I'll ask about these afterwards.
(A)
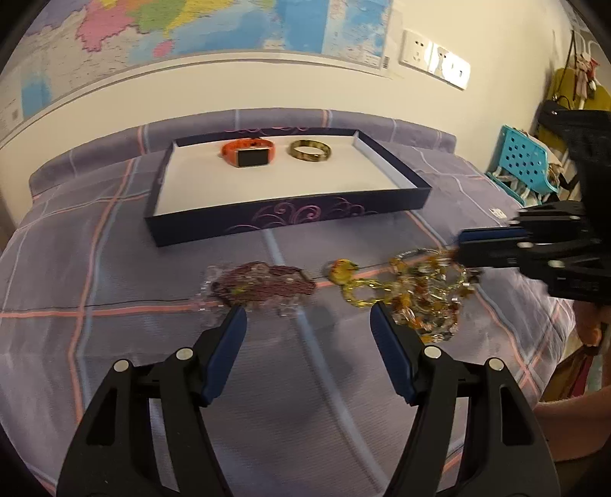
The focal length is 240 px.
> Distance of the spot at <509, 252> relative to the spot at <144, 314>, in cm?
Close to 24.3cm.
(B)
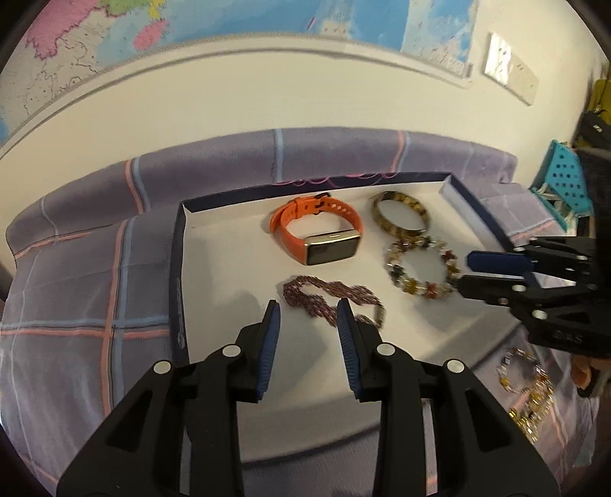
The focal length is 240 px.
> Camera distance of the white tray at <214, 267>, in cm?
The camera is 16.4cm from the white tray at <214, 267>.
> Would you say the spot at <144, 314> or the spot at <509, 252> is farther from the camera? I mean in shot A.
My answer is the spot at <144, 314>.
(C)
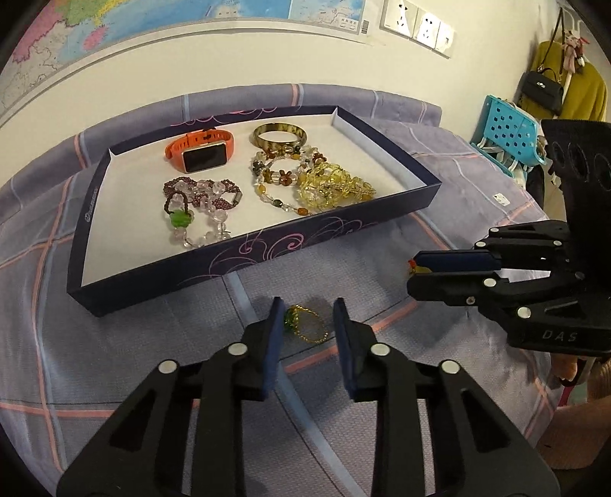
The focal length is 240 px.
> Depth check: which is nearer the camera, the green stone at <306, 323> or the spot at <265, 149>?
That would be the green stone at <306, 323>.
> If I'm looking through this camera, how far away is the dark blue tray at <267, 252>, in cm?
14.0cm or so.
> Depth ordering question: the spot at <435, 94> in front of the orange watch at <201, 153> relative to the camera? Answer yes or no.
No
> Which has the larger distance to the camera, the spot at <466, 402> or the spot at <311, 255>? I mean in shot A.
I'd go with the spot at <311, 255>.
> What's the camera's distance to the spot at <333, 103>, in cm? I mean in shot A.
Estimated at 39.9cm.
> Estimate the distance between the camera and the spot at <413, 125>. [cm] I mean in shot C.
Somewhere near 36.0cm.
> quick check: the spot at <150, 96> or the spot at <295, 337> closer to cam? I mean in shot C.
The spot at <295, 337> is closer.
